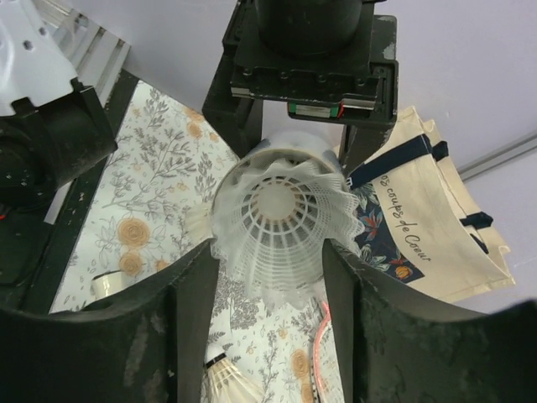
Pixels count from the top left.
To push the shuttlecock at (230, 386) toward the gripper, which side of it should your hand go on, left or right, as seen from the camera? Answer: left
If the wrist camera were remounted upside down, on which side of the shuttlecock would the gripper show up in its photos, left or right? Answer: left
